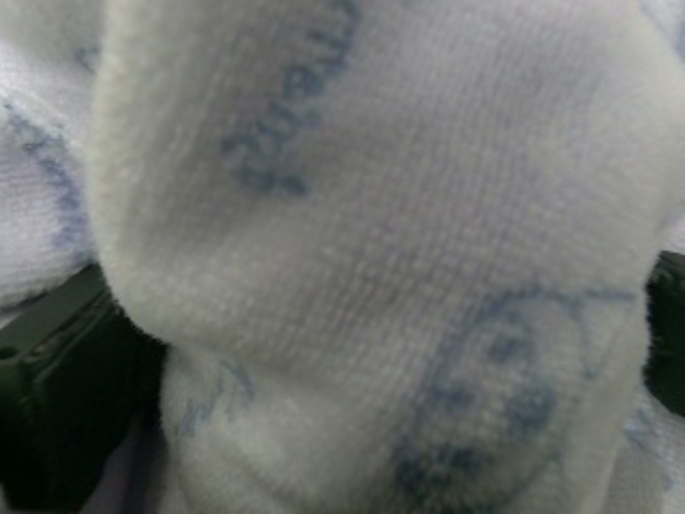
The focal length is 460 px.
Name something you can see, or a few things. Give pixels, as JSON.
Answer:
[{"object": "towel", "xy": [394, 268]}]

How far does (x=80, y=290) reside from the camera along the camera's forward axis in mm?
74

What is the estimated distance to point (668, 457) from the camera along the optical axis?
84 millimetres

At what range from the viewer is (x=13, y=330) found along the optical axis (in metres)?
0.062

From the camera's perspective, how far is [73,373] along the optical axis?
0.063m

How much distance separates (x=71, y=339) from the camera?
0.064 metres

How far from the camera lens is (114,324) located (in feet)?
0.233

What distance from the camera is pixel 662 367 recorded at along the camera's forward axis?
0.267 ft
